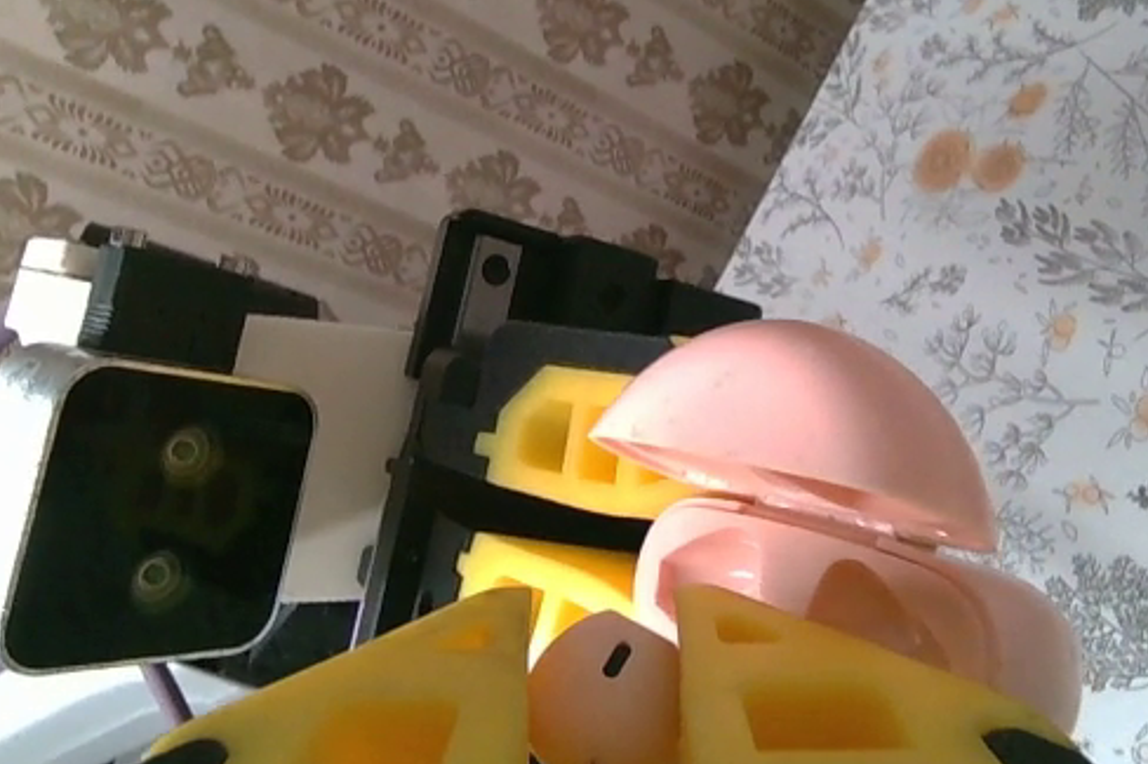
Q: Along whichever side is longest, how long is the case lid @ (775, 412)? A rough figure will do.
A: 4 cm.
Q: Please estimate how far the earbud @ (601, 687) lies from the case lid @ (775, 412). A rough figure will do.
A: 3 cm.
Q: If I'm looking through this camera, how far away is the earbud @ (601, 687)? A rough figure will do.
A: 9 cm.
